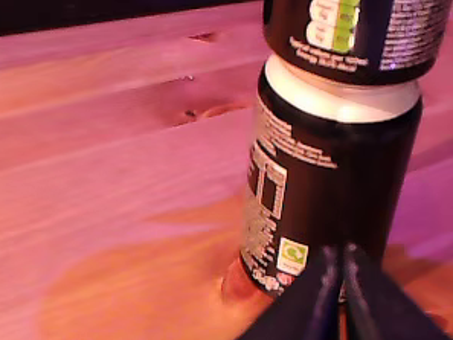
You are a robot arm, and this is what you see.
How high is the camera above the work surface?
The camera is at 9.2 inches.
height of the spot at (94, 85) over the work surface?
Its height is 0.0 inches.
